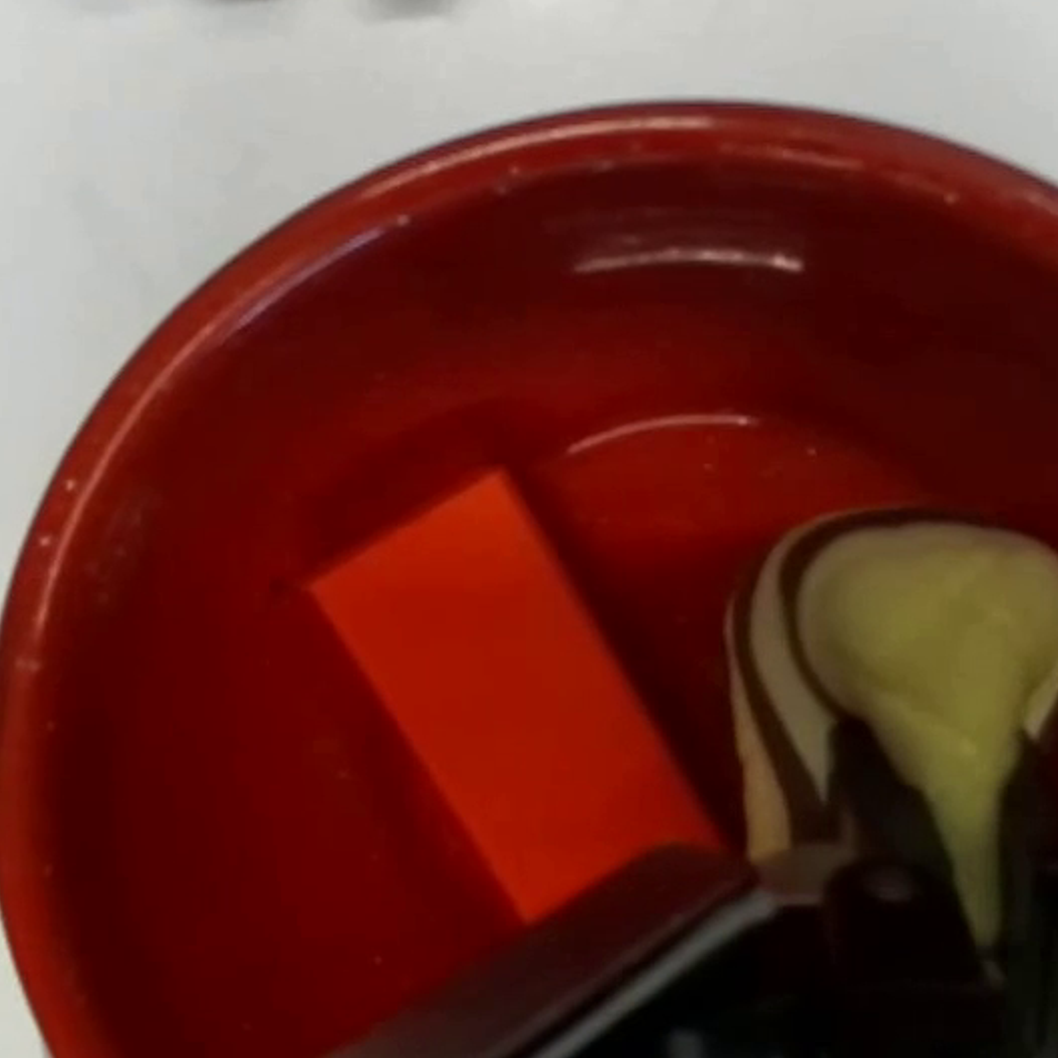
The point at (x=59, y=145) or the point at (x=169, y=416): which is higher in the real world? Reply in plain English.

It's the point at (x=169, y=416).

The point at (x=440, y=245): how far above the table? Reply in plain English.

It's 4.1 cm up.

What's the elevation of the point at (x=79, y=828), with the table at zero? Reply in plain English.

Its height is 4.8 cm.

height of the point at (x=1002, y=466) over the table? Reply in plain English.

It's 1.5 cm up.

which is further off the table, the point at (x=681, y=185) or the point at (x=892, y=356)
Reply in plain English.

It's the point at (x=681, y=185).

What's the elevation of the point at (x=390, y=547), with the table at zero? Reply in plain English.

It's 2.4 cm up.

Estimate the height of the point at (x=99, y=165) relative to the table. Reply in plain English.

It's 0.0 cm up.

